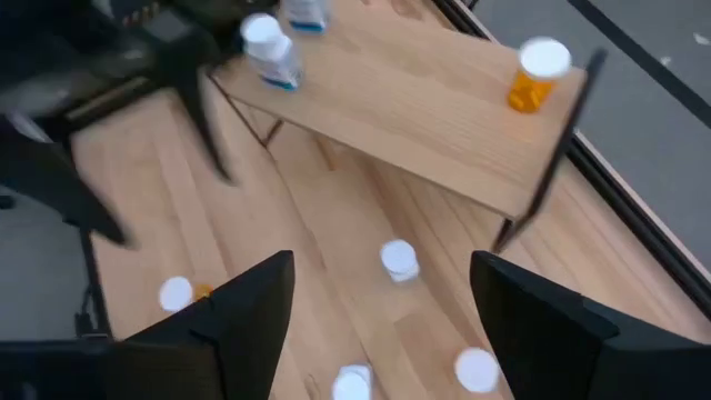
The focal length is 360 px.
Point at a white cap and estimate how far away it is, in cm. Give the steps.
Pixel: (544, 55)
Endpoints: (519, 58), (571, 58)
Size in pixels = 571 − 519 = 52 px
True size ≈ 4.6 cm
Distance = focal length × true size / size in pixels = 360 × 4.6 / 52 = 31.8 cm
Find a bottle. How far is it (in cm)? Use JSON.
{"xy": [270, 50], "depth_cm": 39.8}
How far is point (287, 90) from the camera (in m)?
0.46
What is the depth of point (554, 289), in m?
0.08
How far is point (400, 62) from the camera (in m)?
0.44
